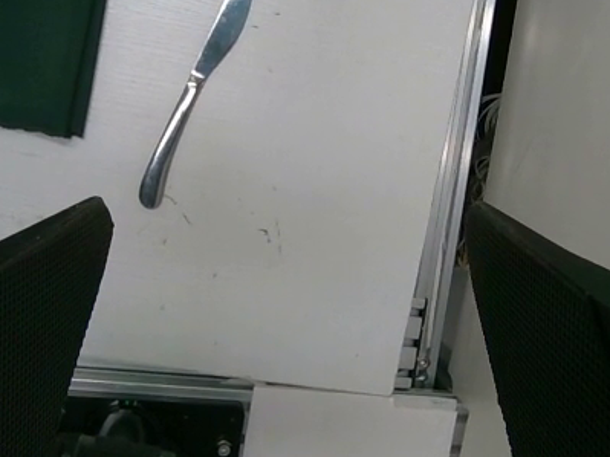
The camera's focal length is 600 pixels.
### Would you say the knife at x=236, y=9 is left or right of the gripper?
Left.

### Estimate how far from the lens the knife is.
0.507 m.

